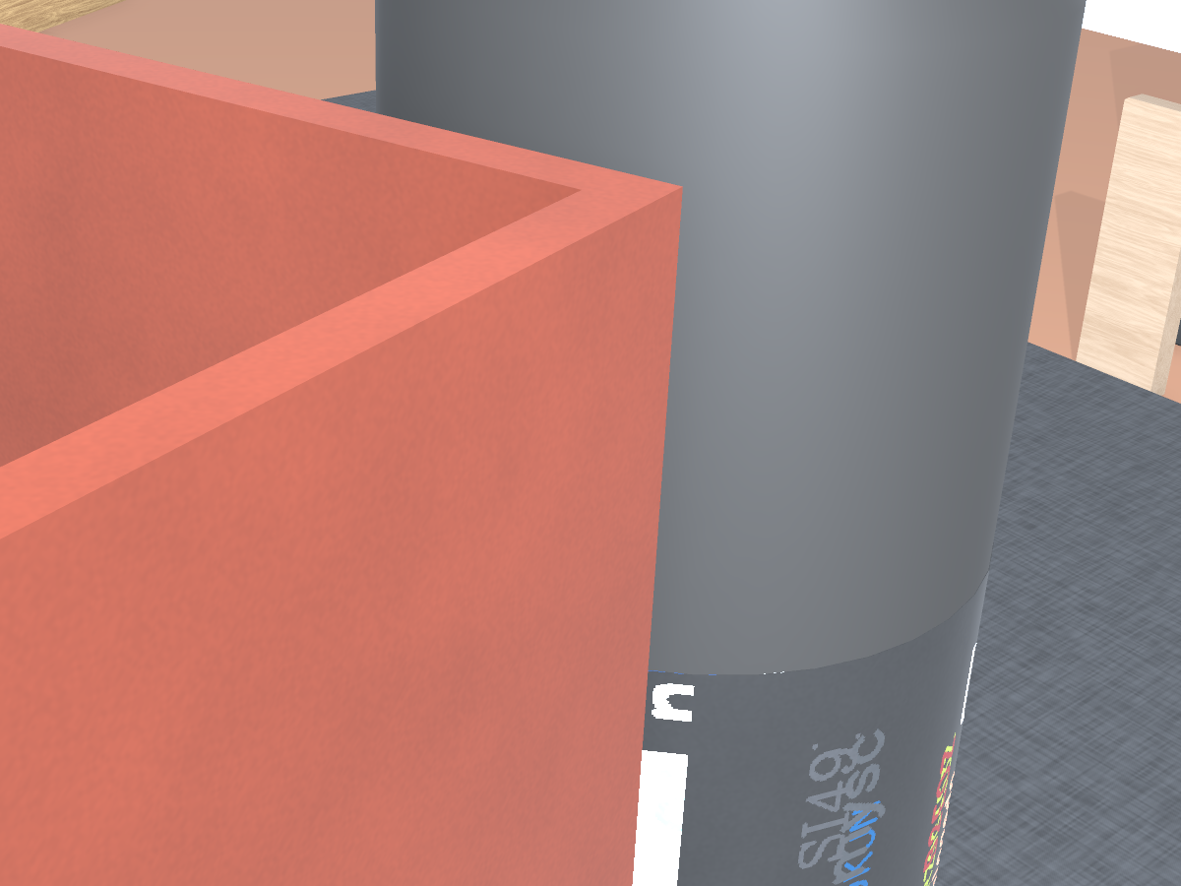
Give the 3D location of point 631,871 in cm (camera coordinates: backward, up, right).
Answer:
(-22.0, -5.4, 0.5)

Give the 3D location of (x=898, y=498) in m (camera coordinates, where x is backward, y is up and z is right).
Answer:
(-0.212, -0.007, 0.037)

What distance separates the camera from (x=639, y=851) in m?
0.23

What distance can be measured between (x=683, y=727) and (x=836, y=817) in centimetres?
2.8

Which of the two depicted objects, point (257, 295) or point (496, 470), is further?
point (257, 295)

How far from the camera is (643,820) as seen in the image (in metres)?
0.23

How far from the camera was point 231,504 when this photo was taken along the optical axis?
131 millimetres

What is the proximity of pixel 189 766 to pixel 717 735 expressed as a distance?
98 millimetres

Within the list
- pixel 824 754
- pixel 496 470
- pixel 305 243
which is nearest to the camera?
pixel 496 470

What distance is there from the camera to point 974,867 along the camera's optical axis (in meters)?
0.42

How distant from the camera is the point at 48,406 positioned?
237mm

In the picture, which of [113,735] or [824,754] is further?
[824,754]

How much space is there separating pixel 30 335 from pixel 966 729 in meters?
0.31

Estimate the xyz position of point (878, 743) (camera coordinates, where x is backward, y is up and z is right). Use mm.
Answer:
(-231, -39, 38)

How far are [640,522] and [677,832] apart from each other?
2.12 inches

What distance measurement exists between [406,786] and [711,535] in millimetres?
57

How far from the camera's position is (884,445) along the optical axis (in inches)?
8.16

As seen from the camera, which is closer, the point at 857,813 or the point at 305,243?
the point at 305,243

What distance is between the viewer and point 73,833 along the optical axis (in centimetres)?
12.6

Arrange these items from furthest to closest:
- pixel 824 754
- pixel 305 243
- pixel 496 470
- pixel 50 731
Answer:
1. pixel 824 754
2. pixel 305 243
3. pixel 496 470
4. pixel 50 731

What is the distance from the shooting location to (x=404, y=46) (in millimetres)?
204

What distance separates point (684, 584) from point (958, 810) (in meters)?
0.26

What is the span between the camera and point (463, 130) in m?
0.20
